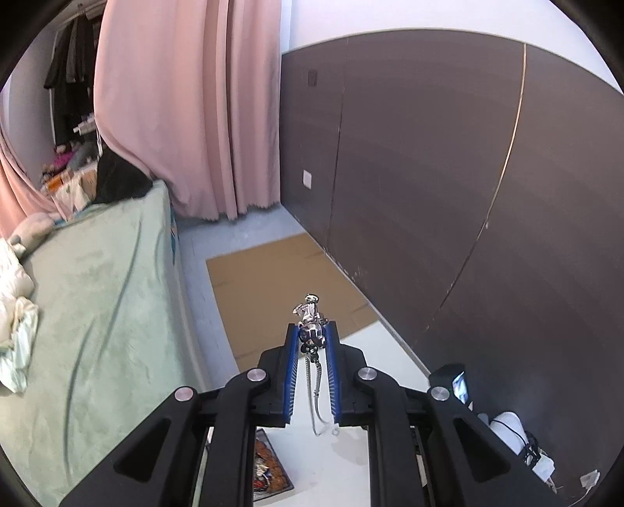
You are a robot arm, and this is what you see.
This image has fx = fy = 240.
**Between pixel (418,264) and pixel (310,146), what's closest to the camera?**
Closer: pixel (418,264)

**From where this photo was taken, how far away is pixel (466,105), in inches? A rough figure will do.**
Estimated at 17 in.

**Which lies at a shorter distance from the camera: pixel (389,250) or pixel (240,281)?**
Pixel (389,250) is closer.

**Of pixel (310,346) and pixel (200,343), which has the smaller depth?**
The closer one is pixel (310,346).

